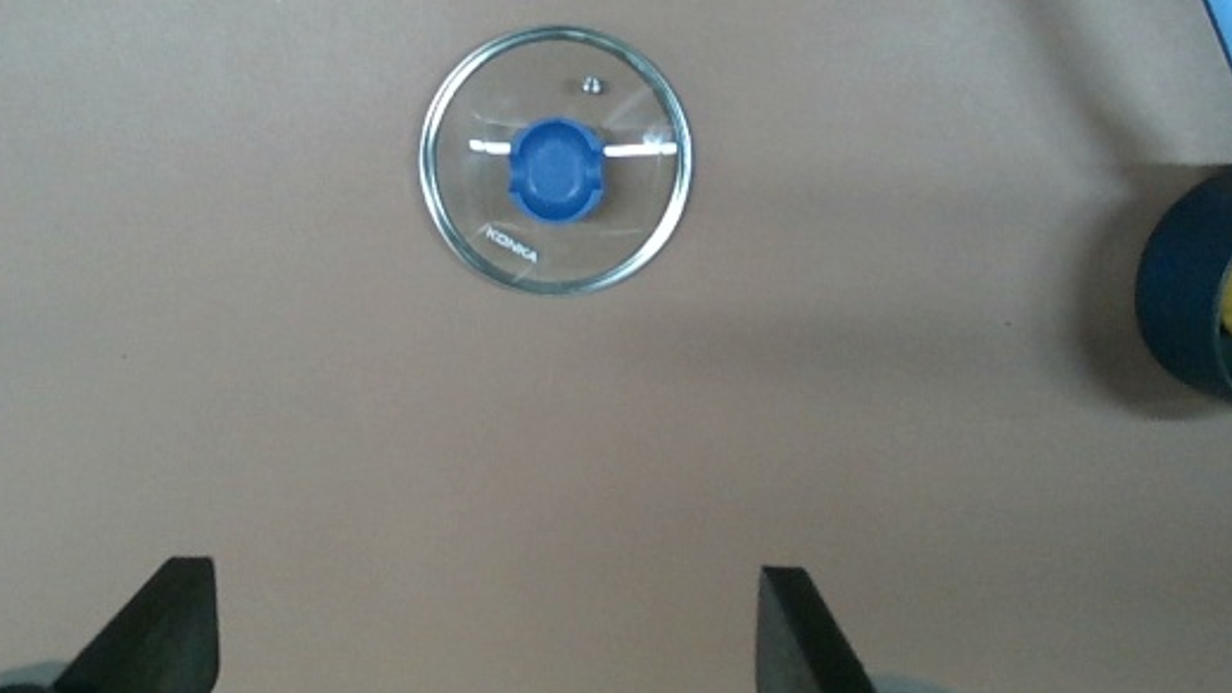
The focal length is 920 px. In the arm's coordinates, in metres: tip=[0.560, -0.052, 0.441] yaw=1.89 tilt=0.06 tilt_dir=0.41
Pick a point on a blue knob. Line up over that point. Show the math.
Blue knob: at (556, 155)
Going straight down, the gripper lands at: (527, 265)
Error right in the picture: about 0.020 m
Error up in the picture: about 0.073 m
Picture right, in the arm's axes = (cos(yaw), sin(yaw)) = (cos(1.89), sin(1.89)) = (-0.314, 0.949)
Picture up, in the arm's axes = (-sin(yaw), cos(yaw)) = (-0.949, -0.314)
Move = error right * picture right + error up * picture up = 0.020 * (-0.314, 0.949) + 0.073 * (-0.949, -0.314) = (-0.076, -0.004) m
Goal = tip + move = (0.560, -0.052) + (-0.076, -0.004) = (0.484, -0.056) m
Distance to move = sqrt((-0.076)^2 + (-0.004)^2) = 0.076 m
Already lined up (within 0.02 m)? 0.076 >= 0.02, so no
